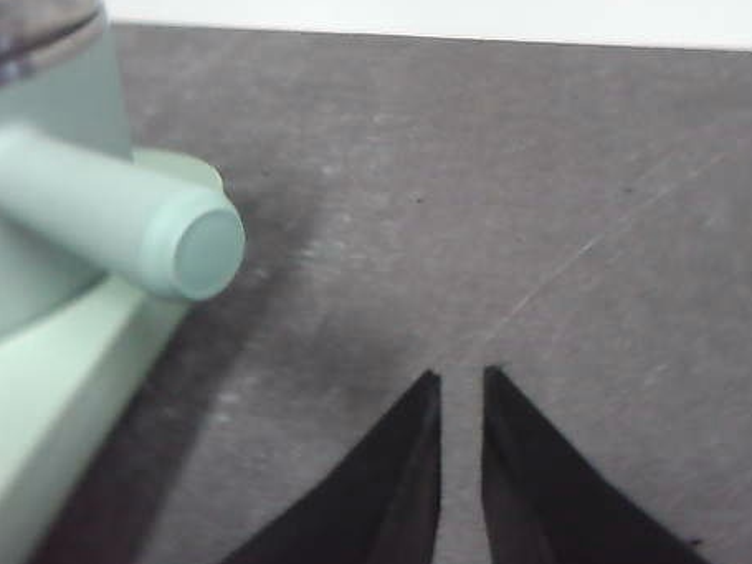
Prompt: In the photo, does the pot seen at (9, 219) appear to the left of the hand? Format: JSON
Response: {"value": true}

Prompt: how far ahead of the gripper tips is the pot seen at (9, 219) along its axis
Use m. Format: JSON
Response: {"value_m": 0.112}

